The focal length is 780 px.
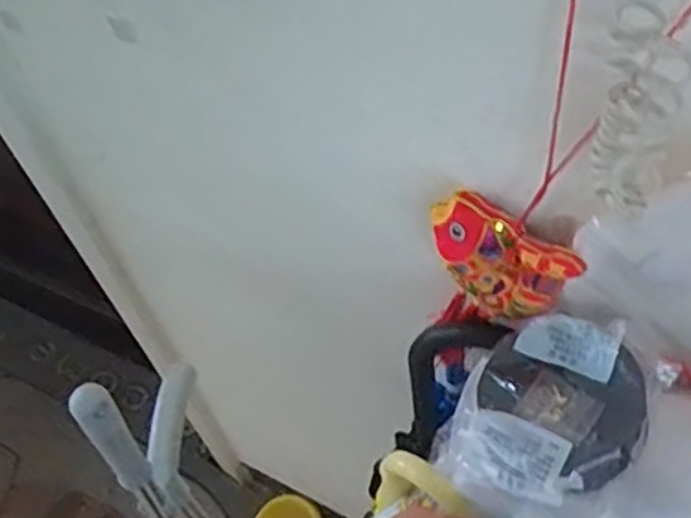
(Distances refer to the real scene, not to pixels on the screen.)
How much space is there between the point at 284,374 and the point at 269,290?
17.8 cm

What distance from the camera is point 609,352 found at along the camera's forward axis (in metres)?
0.459

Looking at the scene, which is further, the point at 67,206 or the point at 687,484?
the point at 67,206

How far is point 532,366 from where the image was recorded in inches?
18.52

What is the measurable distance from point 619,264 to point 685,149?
0.135 meters

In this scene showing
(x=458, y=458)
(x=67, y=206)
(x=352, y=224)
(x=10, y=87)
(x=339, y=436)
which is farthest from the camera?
(x=339, y=436)

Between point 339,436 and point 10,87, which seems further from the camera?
point 339,436

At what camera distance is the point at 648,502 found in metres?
0.421

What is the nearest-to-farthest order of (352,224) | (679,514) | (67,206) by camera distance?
(679,514), (67,206), (352,224)

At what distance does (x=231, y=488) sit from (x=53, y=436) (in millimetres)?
360

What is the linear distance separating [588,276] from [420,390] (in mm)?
182

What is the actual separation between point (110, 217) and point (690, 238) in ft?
2.130

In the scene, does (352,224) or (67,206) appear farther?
(352,224)

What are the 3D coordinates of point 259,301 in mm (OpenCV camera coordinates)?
(-121, 60, 1112)

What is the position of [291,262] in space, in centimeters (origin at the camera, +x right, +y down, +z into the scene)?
(-7.5, 0.5, 109.7)

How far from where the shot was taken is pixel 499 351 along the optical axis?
19.27 inches

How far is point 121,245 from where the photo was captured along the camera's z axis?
2.999ft

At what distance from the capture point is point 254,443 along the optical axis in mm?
1294

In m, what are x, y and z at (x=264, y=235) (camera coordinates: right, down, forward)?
(-0.108, -0.032, 1.041)

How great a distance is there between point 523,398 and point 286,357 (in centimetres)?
77.5

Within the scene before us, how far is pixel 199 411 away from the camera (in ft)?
4.080

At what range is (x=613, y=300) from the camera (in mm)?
486

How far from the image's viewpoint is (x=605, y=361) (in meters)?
0.458
